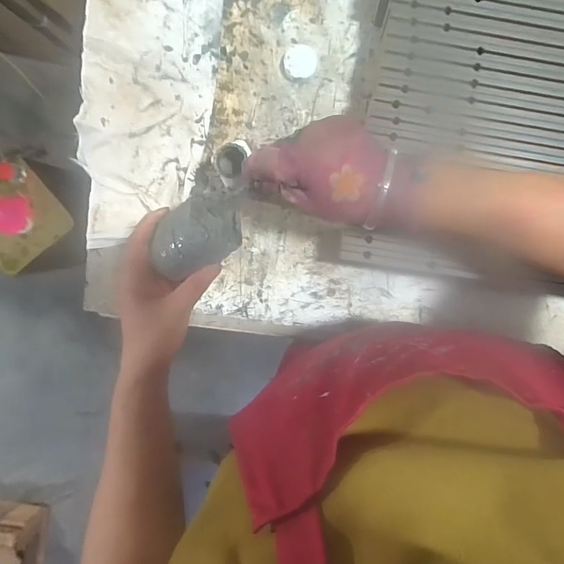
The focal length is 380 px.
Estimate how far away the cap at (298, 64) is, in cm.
40.8
